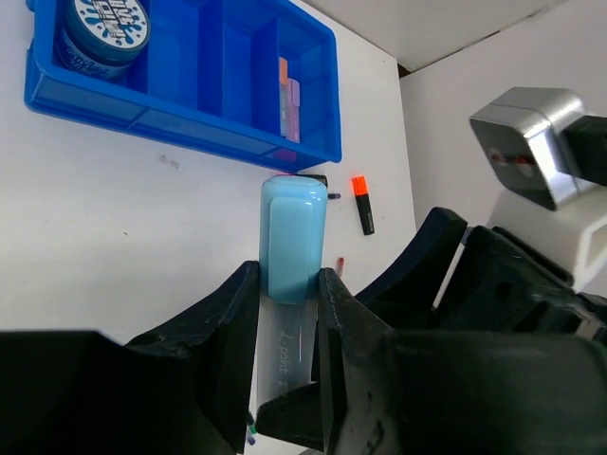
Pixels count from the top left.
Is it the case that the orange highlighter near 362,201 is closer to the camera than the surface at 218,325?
no
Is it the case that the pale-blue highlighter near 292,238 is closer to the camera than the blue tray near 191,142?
yes
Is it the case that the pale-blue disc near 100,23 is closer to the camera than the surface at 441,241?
no
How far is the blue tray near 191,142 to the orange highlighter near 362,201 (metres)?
Approximately 0.329 m.
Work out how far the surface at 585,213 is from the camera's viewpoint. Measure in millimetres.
Approximately 139 mm.
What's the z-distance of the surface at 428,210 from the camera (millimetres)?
I'd say 847 mm.
